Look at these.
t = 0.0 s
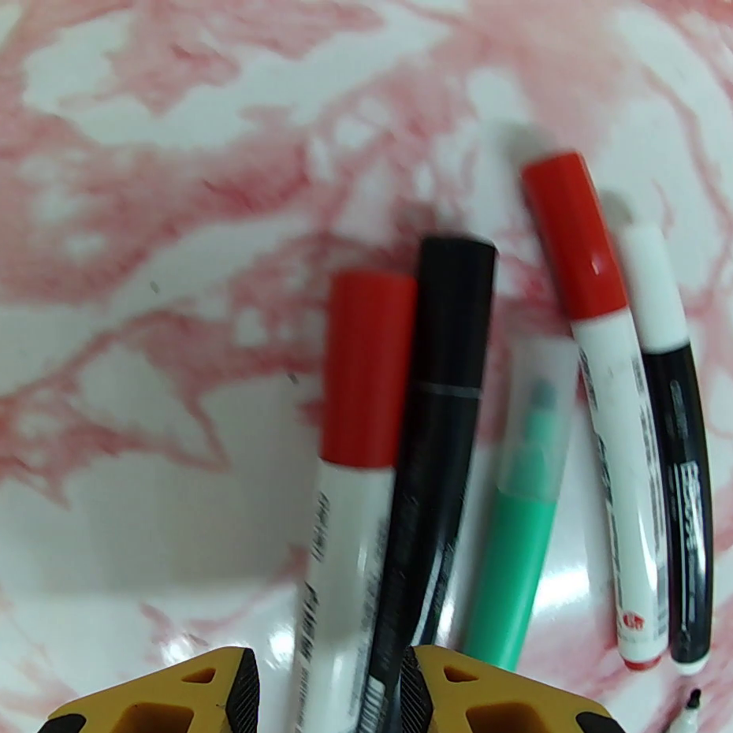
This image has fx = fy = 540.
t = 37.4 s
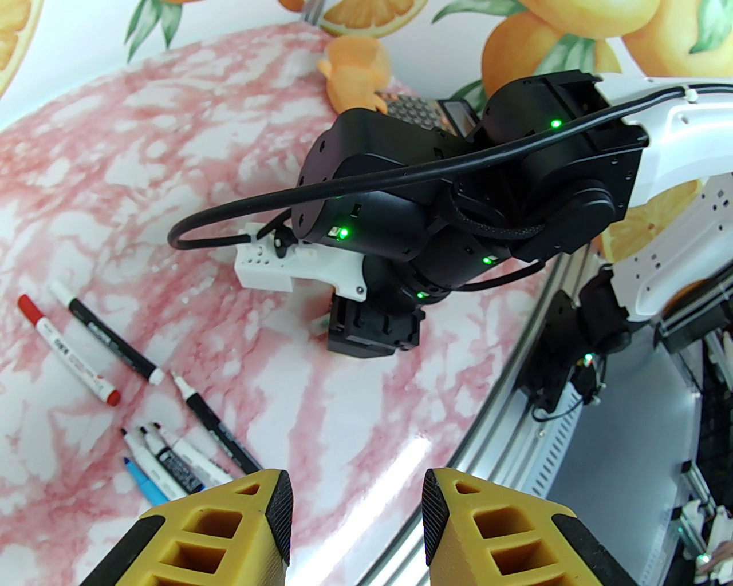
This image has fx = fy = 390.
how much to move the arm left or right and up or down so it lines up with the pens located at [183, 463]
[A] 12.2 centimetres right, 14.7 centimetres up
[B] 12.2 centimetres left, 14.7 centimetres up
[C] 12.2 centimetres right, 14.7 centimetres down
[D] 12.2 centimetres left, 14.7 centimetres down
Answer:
[D] 12.2 centimetres left, 14.7 centimetres down
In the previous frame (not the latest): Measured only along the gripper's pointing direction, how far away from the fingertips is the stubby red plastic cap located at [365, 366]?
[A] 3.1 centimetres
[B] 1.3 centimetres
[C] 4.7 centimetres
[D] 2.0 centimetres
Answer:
[A] 3.1 centimetres
